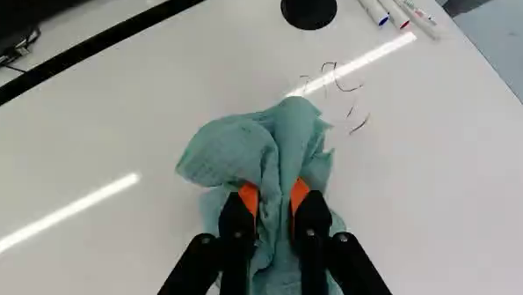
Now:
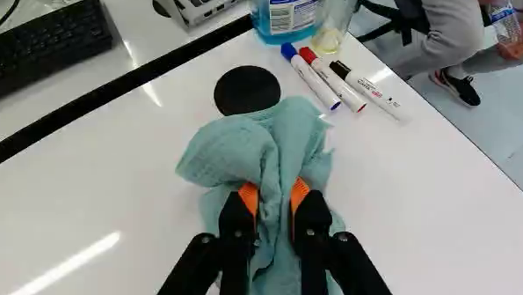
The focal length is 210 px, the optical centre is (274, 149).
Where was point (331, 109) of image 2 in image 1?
[379, 25]
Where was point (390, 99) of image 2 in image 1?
[429, 18]
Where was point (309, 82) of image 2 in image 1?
[363, 0]
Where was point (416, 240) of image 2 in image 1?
[432, 125]
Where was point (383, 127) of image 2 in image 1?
[420, 43]
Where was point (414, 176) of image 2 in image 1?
[438, 81]
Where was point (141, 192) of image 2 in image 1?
[226, 76]
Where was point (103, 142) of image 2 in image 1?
[192, 37]
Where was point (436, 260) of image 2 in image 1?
[445, 139]
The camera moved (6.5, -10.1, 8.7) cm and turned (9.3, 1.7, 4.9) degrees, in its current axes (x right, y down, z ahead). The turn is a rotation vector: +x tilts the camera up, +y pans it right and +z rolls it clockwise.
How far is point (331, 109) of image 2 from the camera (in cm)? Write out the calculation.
In image 1: (379, 25)
Lens distortion: small
With the camera's turn undone = (379, 25) rotated by (-9.3, -1.7, -4.9) degrees = (355, 61)
Disparity in y = 61 − 109 = -48 px
Pixels from centre = 61 − 149 = -88 px
Depth = (focal length × move down − pixels from centre × move ahead) / disparity = (210 × (-10.1) − (-88) × 8.7) / (-48) = (-2121 − (-765.6)) / (-48) = -1355.4 / (-48) = 28.2 cm
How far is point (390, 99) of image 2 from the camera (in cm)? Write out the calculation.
In image 1: (429, 18)
Lens distortion: small
With the camera's turn undone = (429, 18) rotated by (-9.3, -1.7, -4.9) degrees = (398, 52)
Disparity in y = 52 − 99 = -47 px
Pixels from centre = 52 − 149 = -97 px
Depth = (focal length × move down − pixels from centre × move ahead) / disparity = (210 × (-10.1) − (-97) × 8.7) / (-47) = (-2121 − (-843.9)) / (-47) = -1277.1 / (-47) = 27.2 cm
